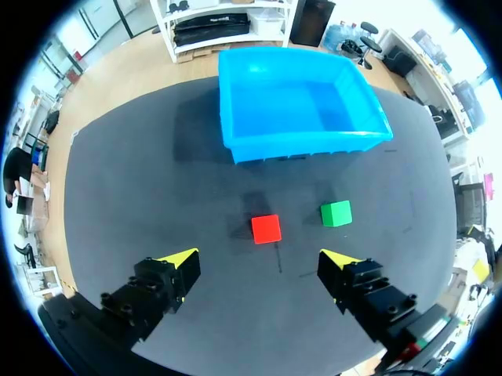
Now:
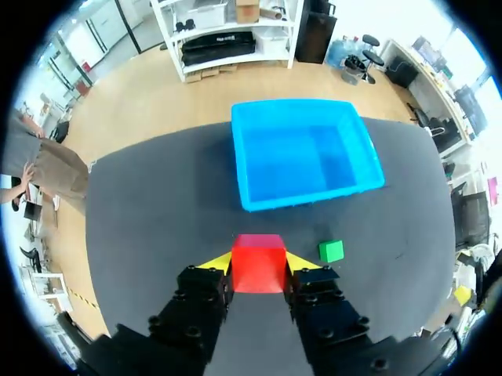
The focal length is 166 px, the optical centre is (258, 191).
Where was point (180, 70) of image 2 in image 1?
[171, 51]
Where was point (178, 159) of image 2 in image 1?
[160, 114]
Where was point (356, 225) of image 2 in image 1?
[361, 186]
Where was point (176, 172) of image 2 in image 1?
[157, 127]
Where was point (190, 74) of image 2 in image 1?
[181, 54]
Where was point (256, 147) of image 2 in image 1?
[246, 97]
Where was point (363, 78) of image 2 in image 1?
[359, 63]
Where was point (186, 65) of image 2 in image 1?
[178, 45]
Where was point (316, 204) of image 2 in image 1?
[315, 158]
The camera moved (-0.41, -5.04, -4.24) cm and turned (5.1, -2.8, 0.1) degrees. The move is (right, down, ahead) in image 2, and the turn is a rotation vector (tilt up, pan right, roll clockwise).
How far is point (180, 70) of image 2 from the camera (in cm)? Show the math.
In image 1: (171, 51)
Lens distortion: too large to triangulate
Depth by eye: about 115.7 cm
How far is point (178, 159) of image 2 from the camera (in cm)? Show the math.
In image 1: (160, 114)
Lens distortion: too large to triangulate
Depth by eye: about 28.9 cm
